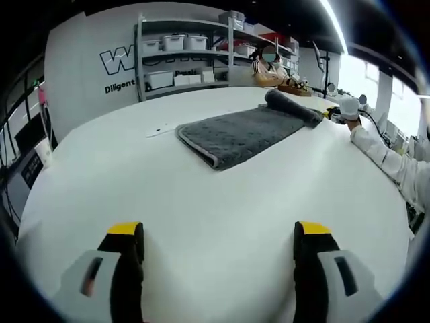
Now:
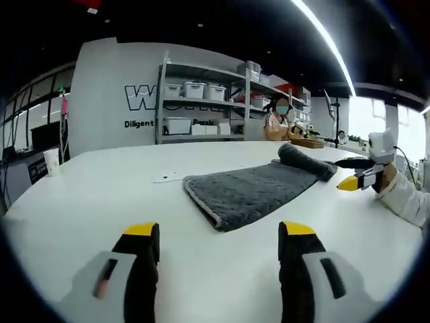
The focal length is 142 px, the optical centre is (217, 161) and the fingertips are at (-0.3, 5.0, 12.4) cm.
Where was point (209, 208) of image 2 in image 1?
[205, 150]
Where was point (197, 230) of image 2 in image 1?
[195, 171]
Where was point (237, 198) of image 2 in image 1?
[229, 139]
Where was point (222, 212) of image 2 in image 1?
[217, 152]
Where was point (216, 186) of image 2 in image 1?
[207, 131]
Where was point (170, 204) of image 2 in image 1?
[167, 154]
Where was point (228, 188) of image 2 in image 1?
[219, 131]
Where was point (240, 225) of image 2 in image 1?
[235, 163]
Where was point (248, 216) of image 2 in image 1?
[241, 155]
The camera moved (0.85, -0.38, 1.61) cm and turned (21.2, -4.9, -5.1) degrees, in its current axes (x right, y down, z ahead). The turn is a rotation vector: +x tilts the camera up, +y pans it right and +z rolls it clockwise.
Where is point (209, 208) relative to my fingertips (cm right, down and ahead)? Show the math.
In image 1: (205, 150)
Lens distortion: small
Corrected for the turn = (205, 150) rotated by (-21.2, 4.9, 5.1) degrees = (216, 203)
Disparity in x = 216 - 209 = 7 px, too small to triangulate
Depth ~ 18.5 cm
Right of the camera ~ -1.0 cm
Down from the camera ~ 6.5 cm
From the fingertips = (right, down, depth) - fingertips = (-1.0, 6.5, 18.5) - (-0.3, 5.0, 12.4) = (-0.7, 1.5, 6.1) cm
Between the fingers? no
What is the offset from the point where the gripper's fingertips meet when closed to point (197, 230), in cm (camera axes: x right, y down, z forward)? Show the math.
In image 1: (195, 171)
Lens distortion: small
Corrected for the turn = (195, 171) rotated by (-21.2, 4.9, 5.1) degrees = (202, 226)
Disparity in x = 202 - 197 = 5 px, too small to triangulate
Depth ~ 15.9 cm
Right of the camera ~ -2.5 cm
Down from the camera ~ 8.5 cm
From the fingertips = (right, down, depth) - fingertips = (-2.5, 8.5, 15.9) - (-0.3, 5.0, 12.4) = (-2.2, 3.5, 3.5) cm
Between the fingers? no
